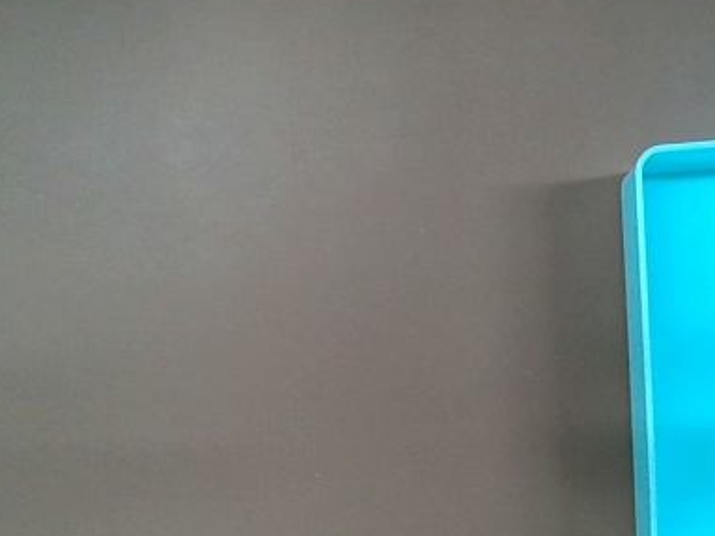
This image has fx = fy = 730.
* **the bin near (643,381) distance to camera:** 16.9 inches
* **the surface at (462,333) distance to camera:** 20.8 inches
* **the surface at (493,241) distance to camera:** 20.4 inches
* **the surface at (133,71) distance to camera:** 22.0 inches
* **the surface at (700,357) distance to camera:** 19.6 inches
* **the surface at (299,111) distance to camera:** 21.2 inches
